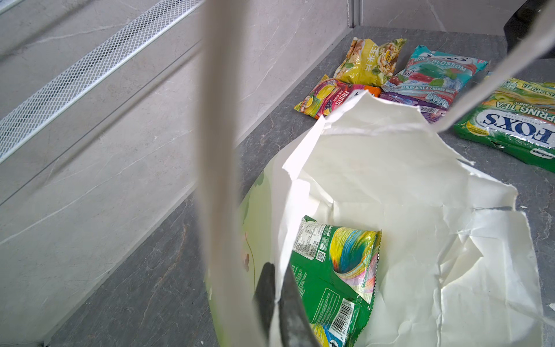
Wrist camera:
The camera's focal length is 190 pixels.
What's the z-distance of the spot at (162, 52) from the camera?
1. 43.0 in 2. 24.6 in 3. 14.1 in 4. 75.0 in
3.
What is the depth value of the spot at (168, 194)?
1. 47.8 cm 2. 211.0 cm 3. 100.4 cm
1.
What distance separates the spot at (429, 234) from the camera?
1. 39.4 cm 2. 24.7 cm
2.
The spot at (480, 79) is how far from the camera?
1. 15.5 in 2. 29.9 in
1.
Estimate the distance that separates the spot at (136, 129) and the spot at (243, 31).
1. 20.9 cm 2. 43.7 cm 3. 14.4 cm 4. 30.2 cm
4.
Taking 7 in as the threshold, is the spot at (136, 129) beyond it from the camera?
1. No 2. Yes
2.
